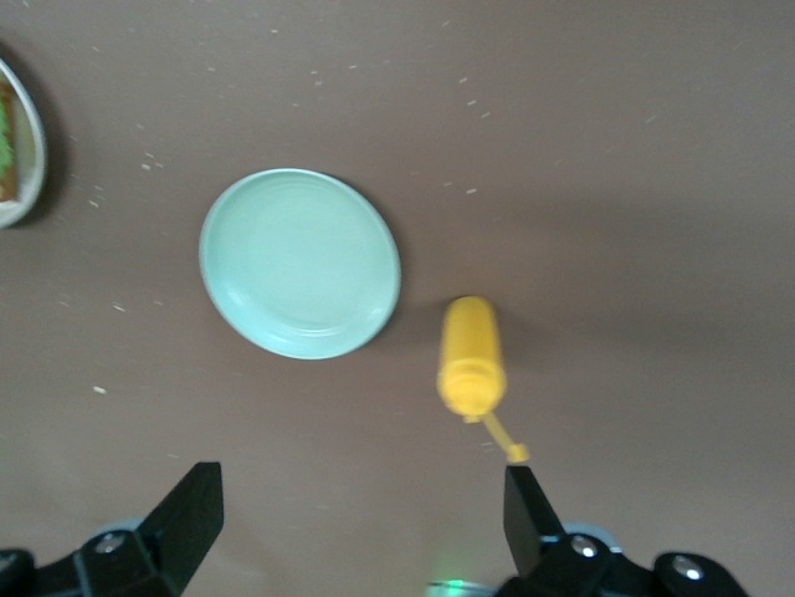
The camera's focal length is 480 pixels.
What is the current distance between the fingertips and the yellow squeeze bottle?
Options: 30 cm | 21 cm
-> 21 cm
